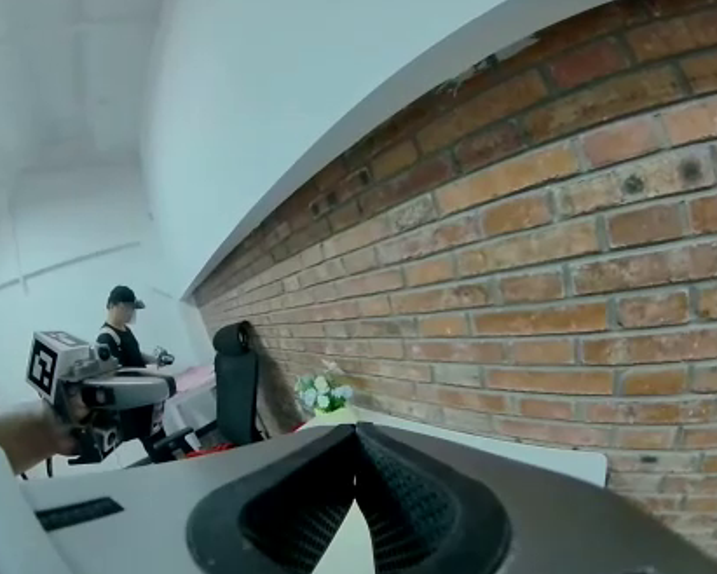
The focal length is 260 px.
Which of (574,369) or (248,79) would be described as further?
(248,79)

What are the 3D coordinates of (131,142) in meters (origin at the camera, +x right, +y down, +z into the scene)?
(-2.314, -1.502, 2.026)

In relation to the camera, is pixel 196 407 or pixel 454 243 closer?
pixel 454 243

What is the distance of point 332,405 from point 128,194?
2991mm

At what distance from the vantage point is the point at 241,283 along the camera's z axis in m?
1.275

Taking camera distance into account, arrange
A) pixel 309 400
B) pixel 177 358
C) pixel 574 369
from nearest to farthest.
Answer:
pixel 574 369, pixel 309 400, pixel 177 358

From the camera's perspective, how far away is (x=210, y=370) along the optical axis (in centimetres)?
193.3

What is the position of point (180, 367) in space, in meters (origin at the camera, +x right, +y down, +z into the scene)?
(-1.725, 0.769, 2.215)

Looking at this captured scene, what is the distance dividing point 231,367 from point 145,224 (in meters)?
2.030

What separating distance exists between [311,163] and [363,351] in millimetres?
508

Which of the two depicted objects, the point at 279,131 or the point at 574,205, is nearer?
the point at 574,205

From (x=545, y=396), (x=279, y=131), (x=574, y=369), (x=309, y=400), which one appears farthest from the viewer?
(x=309, y=400)

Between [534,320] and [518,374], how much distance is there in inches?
4.50

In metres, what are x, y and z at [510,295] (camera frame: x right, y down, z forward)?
(0.260, 0.014, 0.417)

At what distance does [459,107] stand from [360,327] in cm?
55.9

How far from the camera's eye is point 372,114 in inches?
15.61

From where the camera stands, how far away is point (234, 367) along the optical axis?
4.250ft

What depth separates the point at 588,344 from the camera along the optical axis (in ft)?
1.107

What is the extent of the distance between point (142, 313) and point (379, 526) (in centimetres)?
288.1

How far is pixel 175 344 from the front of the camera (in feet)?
7.310

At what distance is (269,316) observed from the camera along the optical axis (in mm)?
1140

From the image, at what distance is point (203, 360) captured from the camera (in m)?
2.354

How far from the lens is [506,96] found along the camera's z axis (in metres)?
0.324
